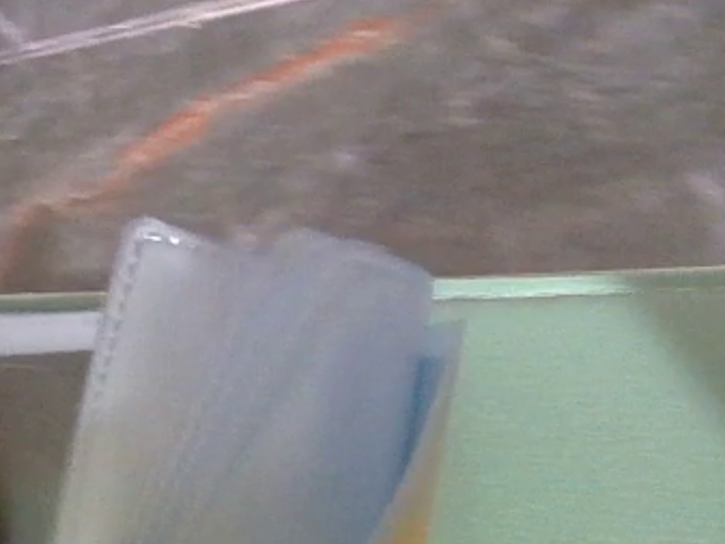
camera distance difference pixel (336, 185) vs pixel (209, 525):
35 mm
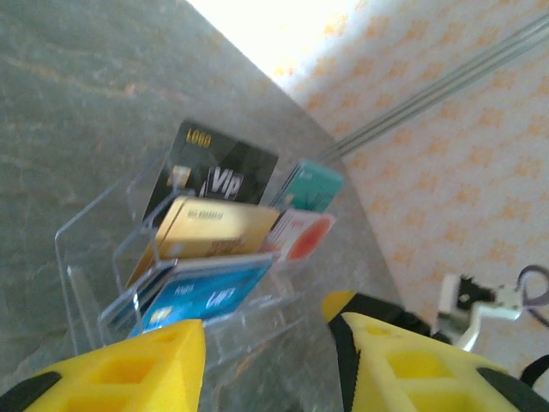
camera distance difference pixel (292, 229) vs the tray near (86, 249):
51 mm
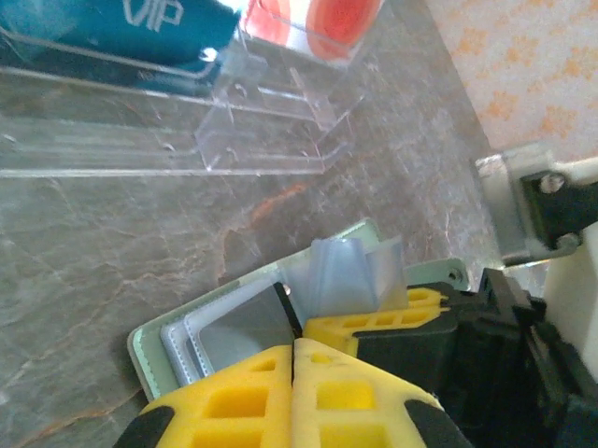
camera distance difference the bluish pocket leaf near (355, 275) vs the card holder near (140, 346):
28 mm
